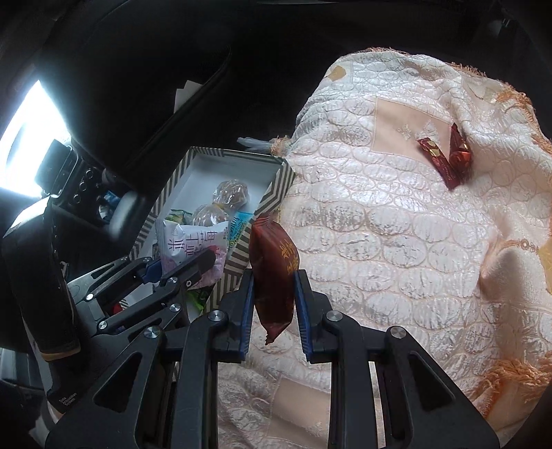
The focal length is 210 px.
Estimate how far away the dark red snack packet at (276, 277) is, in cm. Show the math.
True span ≈ 2.1 cm
Edge pixels: (254, 280), (292, 275)
Apparent span = √((292 − 254)² + (280 − 275)²) = 38 px
Distance = focal length × true span / apparent span = 210 × 2.1 / 38 = 11.6 cm
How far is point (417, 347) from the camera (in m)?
0.054
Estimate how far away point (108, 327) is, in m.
0.088
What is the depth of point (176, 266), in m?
0.156
